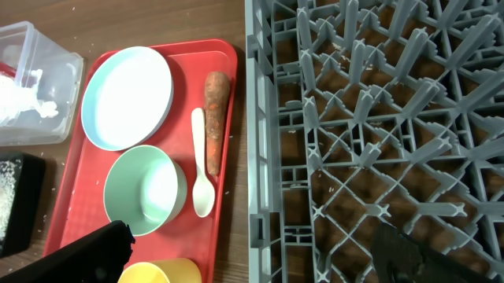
Pulling the grey rack at (x=465, y=20) to centre it in the picture: is the trailing edge its left or right side? right
Which side edge of the image is the yellow cup at (x=176, y=270) close to, right or left? left
Sliding the camera sideways to get the grey rack at (x=465, y=20) out of the shot quickest, which way should it move, right or left? left
